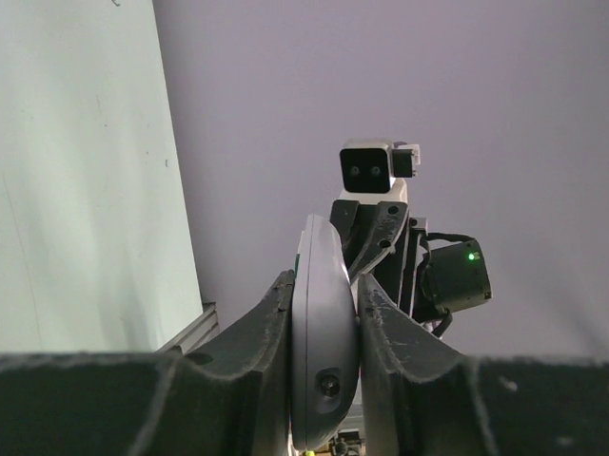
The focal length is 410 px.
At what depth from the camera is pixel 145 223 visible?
0.701m

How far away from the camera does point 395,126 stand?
85.7cm

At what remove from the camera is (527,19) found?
802 millimetres

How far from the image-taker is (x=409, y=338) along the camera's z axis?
84 mm

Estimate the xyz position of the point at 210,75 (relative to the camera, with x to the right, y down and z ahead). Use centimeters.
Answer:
(-19.9, -32.9, 89.4)

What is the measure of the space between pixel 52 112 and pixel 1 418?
580 mm

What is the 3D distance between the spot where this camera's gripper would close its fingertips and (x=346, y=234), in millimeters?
153

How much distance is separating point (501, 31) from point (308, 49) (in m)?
0.402

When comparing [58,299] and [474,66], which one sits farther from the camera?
[474,66]

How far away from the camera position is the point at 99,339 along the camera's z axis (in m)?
0.547

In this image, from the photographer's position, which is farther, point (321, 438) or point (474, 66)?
point (474, 66)

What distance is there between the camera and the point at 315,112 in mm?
876

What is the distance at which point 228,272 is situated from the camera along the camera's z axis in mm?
926

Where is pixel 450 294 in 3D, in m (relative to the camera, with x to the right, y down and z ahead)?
(0.129, 0.059, 0.352)

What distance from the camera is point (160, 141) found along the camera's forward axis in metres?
0.796

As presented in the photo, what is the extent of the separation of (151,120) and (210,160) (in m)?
0.164

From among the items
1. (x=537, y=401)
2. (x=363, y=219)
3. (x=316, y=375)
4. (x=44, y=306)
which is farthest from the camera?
(x=44, y=306)

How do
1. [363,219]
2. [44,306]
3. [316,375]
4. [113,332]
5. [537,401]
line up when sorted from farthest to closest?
[113,332] > [44,306] > [363,219] > [316,375] > [537,401]

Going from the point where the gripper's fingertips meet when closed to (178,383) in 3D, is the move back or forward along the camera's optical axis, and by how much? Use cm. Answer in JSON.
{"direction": "back", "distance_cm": 10.9}

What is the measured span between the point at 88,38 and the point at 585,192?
0.947m

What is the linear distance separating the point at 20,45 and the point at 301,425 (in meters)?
0.552

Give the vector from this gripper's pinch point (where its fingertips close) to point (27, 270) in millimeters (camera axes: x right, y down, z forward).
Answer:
(-298, 25, 297)

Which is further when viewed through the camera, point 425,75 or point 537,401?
point 425,75

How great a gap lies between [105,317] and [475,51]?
83.0 cm

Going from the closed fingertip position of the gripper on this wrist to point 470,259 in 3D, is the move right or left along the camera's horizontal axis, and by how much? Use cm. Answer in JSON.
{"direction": "right", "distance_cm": 13.8}

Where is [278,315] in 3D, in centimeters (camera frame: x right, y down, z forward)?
(-0.6, 2.1, 10.1)

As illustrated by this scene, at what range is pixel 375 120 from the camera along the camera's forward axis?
33.91 inches
